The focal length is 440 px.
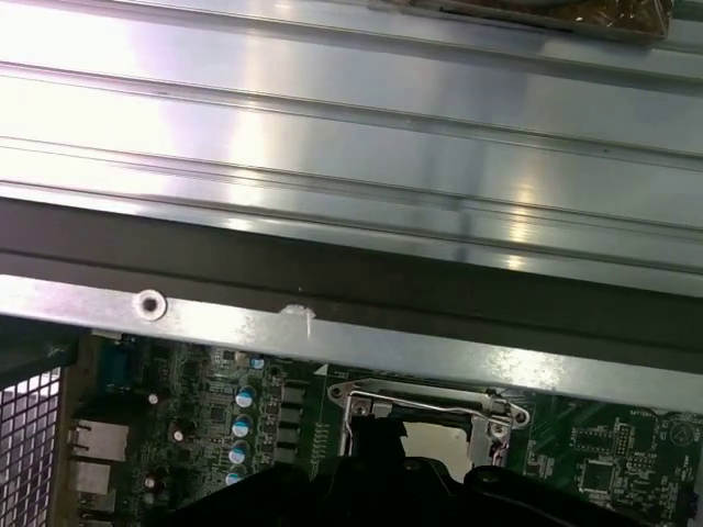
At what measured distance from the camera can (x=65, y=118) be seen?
0.221 metres

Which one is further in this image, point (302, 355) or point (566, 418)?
point (566, 418)

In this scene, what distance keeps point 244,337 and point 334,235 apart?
0.164 metres

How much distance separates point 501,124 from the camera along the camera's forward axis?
22.5cm

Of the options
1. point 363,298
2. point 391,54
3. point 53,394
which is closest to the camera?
point 363,298

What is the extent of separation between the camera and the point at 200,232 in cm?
6.8

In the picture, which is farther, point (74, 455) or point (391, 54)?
point (391, 54)

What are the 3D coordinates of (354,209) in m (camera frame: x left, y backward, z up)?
(-0.002, -0.230, 0.032)

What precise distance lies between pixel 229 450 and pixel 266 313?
17.8cm

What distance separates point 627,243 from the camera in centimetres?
22.6

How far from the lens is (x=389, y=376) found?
0.722ft

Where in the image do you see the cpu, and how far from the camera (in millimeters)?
[438,443], 216 millimeters

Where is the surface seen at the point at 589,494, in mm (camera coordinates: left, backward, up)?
(-126, -226, -119)

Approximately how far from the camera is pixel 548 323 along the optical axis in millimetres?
68

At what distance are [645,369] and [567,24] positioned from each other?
0.220 metres

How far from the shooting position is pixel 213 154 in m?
0.227

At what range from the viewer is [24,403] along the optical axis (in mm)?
165

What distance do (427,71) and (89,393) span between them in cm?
23.1
